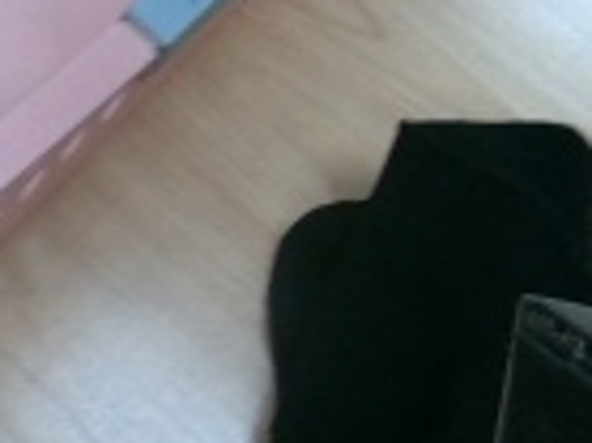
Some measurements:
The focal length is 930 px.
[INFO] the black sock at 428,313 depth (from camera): 22.7 centimetres
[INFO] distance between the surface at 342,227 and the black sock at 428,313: 3.4 centimetres
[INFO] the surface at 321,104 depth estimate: 27.8 centimetres
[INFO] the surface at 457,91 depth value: 29.3 centimetres
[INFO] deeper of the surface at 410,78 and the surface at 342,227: The surface at 410,78
